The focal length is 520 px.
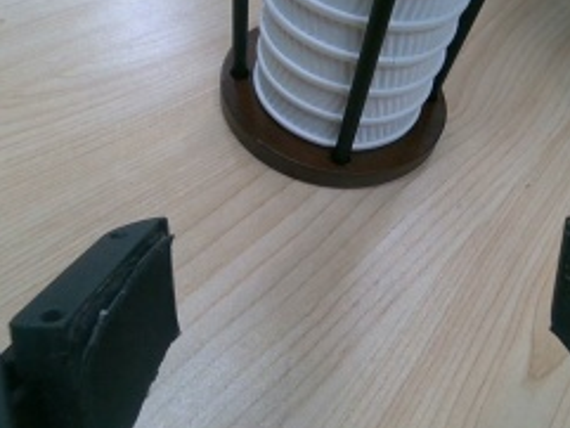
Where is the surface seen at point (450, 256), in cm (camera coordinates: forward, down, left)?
(20.8, 1.8, -6.8)

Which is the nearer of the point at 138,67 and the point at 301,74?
the point at 301,74

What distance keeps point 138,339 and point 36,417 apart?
0.062 feet

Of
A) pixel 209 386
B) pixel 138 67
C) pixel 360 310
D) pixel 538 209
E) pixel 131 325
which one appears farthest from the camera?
pixel 138 67

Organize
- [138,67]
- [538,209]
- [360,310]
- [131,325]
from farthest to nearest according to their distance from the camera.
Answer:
[138,67]
[538,209]
[360,310]
[131,325]

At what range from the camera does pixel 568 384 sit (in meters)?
0.18

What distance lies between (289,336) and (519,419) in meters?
0.09

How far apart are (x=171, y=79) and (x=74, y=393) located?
0.20 metres

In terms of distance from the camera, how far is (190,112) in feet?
0.78

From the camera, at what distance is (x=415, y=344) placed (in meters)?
0.18

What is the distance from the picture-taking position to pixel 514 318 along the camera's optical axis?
7.69 inches

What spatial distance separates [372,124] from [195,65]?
0.10 meters

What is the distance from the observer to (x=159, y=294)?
92 millimetres

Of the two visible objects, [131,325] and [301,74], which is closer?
[131,325]

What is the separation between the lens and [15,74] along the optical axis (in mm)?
237

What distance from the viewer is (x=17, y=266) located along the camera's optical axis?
7.27 inches

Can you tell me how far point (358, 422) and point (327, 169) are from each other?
9.9cm

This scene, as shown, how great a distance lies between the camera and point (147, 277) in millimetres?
87

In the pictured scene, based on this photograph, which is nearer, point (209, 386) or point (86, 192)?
point (209, 386)

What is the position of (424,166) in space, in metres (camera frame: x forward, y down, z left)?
(0.236, -0.022, -0.065)

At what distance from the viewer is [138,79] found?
0.24m

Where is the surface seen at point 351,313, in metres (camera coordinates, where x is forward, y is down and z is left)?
(0.189, 0.037, -0.025)

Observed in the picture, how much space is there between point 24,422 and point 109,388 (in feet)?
0.04
